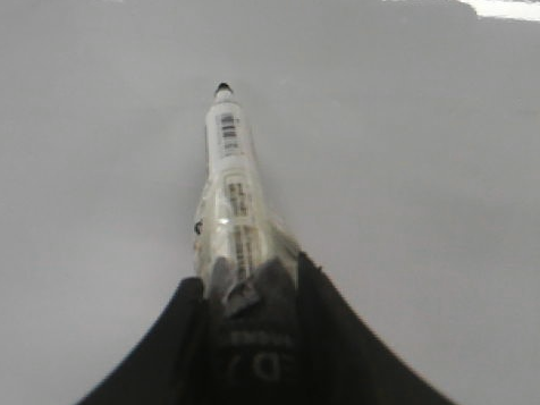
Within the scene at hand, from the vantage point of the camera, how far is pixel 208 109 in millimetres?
227

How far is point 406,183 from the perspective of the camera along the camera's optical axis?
0.712 feet

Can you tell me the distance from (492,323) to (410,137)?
0.08 metres

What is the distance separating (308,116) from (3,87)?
140 mm

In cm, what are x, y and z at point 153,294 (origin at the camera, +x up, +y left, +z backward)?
(-4.3, 5.4, -26.2)

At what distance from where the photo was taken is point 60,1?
0.23 m

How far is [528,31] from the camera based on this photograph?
0.623 feet

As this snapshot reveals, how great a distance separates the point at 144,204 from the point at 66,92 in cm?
6.0

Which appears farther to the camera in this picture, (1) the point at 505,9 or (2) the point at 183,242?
(2) the point at 183,242

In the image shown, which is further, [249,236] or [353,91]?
[353,91]

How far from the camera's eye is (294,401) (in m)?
0.07

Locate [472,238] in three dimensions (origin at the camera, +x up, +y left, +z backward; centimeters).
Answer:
(-1.3, -7.6, -21.8)

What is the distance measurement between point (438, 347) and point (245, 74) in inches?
5.32

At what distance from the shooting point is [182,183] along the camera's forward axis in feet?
0.79

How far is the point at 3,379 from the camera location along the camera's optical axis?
0.30 meters

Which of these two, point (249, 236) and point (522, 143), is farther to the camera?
point (522, 143)

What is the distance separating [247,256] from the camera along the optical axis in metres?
0.12

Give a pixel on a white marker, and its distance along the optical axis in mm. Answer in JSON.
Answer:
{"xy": [229, 173], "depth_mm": 163}
